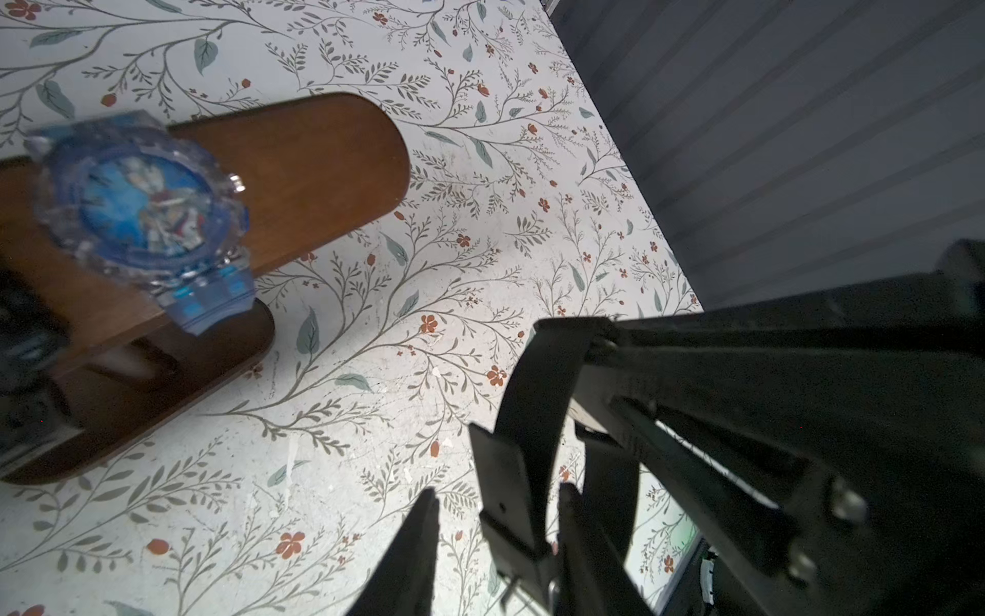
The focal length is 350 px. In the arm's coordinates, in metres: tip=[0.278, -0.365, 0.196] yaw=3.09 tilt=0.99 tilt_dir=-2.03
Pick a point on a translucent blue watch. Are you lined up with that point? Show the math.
Translucent blue watch: pixel (138, 206)
Going straight down, the gripper lands at: (492, 502)
Offset right in the image ≈ -0.094 m
Offset up in the image ≈ 0.064 m
Image right, in the arm's axes = (cos(yaw), sin(yaw)) = (cos(3.09), sin(3.09)) = (-0.999, 0.052)
Image up, in the arm's axes = (-sin(yaw), cos(yaw)) = (-0.052, -0.999)
Move = offset right · image right + offset up · image up = -0.094 · (-0.999, 0.052) + 0.064 · (-0.052, -0.999) = (0.091, -0.069) m
Target = tip + move = (0.278, -0.365) + (0.091, -0.069) = (0.369, -0.434) m
Length of the move = √(0.091² + (-0.069)²) = 0.114 m
Lined up (within 0.02 m)? 0.114 ≥ 0.02, so no
